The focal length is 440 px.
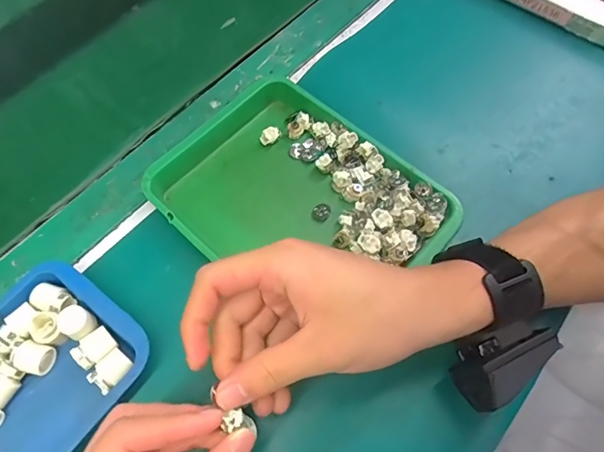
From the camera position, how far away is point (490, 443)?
298 mm

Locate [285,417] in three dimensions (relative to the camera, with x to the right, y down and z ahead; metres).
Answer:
(-0.012, 0.142, 0.328)

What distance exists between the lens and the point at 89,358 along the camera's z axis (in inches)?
11.68

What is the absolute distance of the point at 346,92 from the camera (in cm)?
40.4

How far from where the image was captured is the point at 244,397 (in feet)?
0.767

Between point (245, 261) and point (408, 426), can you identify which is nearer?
point (245, 261)

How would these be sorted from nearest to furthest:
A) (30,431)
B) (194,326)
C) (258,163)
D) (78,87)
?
(194,326) < (30,431) < (258,163) < (78,87)

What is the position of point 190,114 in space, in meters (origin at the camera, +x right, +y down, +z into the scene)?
(-0.104, -0.104, 0.408)

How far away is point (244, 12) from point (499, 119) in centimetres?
28.2

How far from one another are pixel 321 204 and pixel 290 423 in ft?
0.551

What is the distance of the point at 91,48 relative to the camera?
1.451ft

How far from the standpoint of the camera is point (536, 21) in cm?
45.2

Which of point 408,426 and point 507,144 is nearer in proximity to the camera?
point 408,426

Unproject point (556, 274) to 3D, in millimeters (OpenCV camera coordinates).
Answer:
(167, 32, 298)

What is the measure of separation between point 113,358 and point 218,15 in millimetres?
361

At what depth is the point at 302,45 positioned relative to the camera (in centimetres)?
44.3

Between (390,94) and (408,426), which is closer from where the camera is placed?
(408,426)

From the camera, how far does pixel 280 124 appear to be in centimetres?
39.7

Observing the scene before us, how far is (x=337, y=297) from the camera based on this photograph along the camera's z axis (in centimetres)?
23.4

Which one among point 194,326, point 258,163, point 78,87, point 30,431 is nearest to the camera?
point 194,326

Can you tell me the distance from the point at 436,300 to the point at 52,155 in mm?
354

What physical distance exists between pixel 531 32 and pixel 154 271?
42.3 centimetres

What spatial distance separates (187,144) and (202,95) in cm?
7.5
